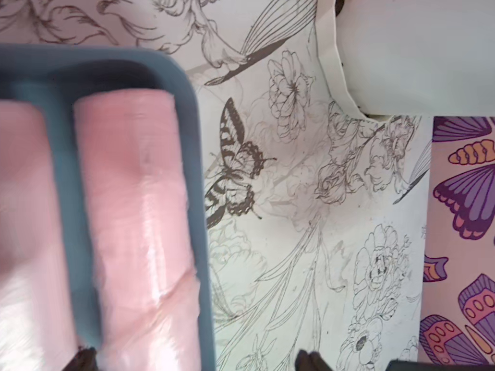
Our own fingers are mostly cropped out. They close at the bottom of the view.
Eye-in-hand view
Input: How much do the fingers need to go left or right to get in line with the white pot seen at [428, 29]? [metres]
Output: Right by 0.143 m.
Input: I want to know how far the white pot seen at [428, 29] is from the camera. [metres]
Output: 0.203 m.
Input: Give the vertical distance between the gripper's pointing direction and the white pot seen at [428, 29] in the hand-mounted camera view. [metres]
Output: Up by 0.079 m.
